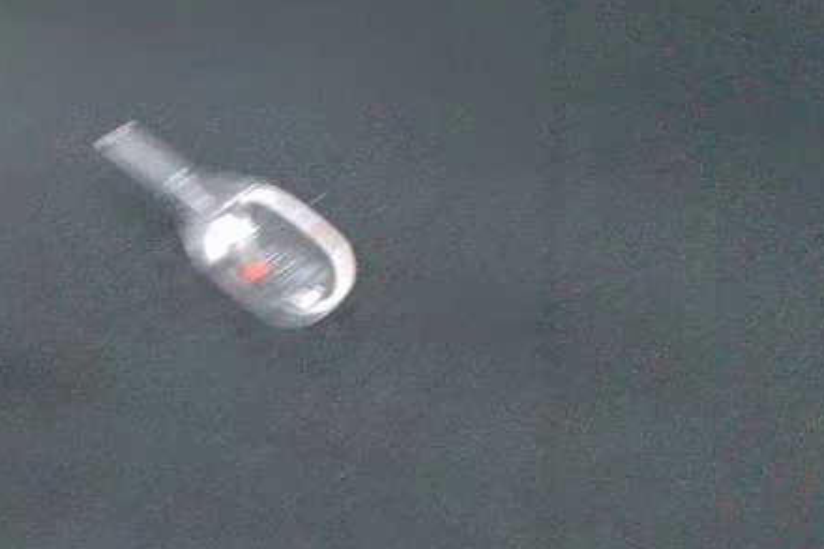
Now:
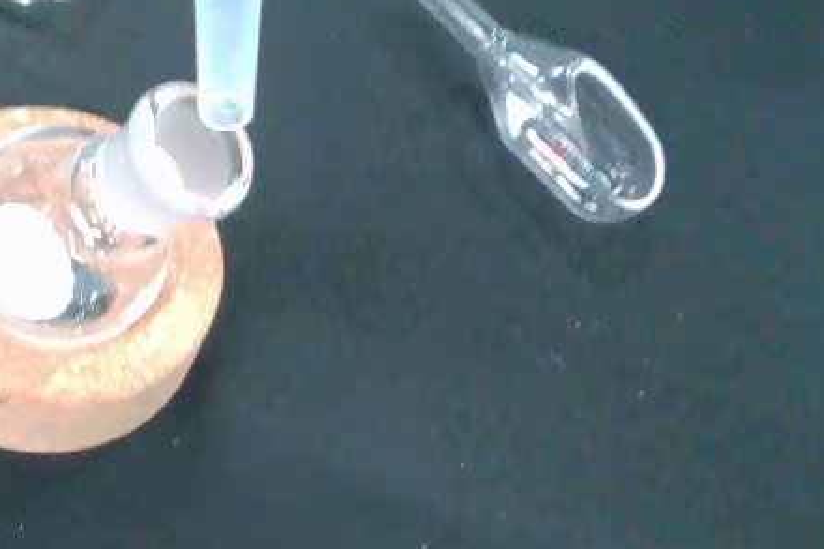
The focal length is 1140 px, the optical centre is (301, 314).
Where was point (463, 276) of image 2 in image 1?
[169, 392]
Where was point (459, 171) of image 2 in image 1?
[166, 298]
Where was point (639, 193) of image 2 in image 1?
[328, 298]
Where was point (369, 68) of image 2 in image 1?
[78, 221]
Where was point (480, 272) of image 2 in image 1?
[186, 386]
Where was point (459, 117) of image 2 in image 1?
[166, 250]
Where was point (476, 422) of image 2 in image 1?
[182, 523]
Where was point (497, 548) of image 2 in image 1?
out of view
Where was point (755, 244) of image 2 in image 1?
[458, 317]
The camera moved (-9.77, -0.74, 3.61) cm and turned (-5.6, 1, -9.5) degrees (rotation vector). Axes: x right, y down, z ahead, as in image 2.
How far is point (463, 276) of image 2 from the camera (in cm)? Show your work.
Same point in image 1: (169, 392)
Lens distortion: small
Corrected for the turn = (169, 392) rotated by (5.6, -1, 9.5) degrees = (147, 256)
Shift in x = 147 - 463 = -316 px
Pixels from centre = 147 - 301 = -154 px
Depth = (focal length * move right - pixels from centre * move ahead) / shift = (1140 * (-9.77) - (-154) * 3.61) / (-316) = (-11137.8 - (-555.94)) / (-316) = -10581.86 / (-316) = 33.5 cm
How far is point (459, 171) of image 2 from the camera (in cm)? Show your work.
Same point in image 1: (166, 298)
Lens distortion: small
Corrected for the turn = (166, 298) rotated by (5.6, -1, 9.5) degrees = (159, 162)
Shift in x = 159 - 459 = -300 px
Pixels from centre = 159 - 301 = -142 px
Depth = (focal length * move right - pixels from centre * move ahead) / shift = (1140 * (-9.77) - (-142) * 3.61) / (-300) = (-11137.8 - (-512.62)) / (-300) = -10625.18 / (-300) = 35.4 cm
